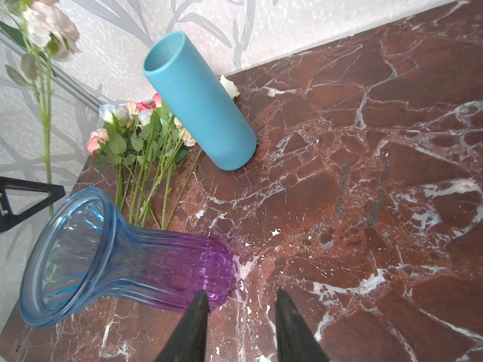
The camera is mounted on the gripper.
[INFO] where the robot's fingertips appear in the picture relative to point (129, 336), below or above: above
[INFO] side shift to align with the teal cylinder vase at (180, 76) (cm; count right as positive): -7
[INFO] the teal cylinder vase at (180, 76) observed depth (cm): 25
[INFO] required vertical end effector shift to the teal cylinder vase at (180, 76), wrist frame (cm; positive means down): -8
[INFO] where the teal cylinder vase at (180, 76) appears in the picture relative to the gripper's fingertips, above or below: above
